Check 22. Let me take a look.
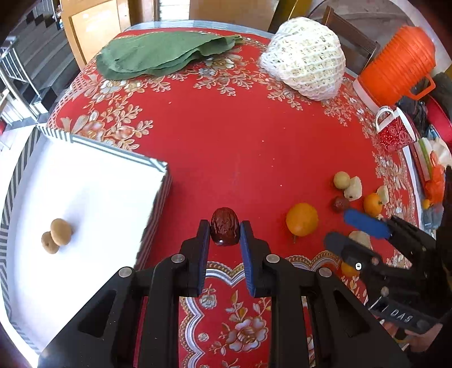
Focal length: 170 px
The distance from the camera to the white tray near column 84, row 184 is 146 mm.
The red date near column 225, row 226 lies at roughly 115 mm from the camera.
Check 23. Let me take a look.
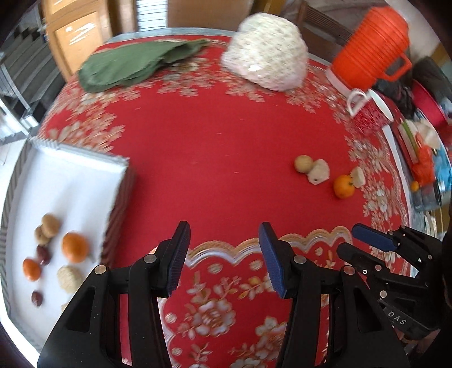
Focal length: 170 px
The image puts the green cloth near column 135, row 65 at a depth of 214 mm.
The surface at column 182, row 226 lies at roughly 109 mm from the camera.
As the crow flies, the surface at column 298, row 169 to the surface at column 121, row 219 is 216 mm.
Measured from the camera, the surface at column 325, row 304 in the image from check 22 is 48 mm away.
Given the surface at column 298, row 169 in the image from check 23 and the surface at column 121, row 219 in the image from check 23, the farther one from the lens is the surface at column 298, row 169 in the image from check 23.
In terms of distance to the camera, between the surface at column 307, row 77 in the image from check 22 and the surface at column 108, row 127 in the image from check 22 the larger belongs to the surface at column 307, row 77 in the image from check 22.
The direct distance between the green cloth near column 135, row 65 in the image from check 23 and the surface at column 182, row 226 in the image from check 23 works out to 279 mm.
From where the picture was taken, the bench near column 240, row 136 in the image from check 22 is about 196 mm away.
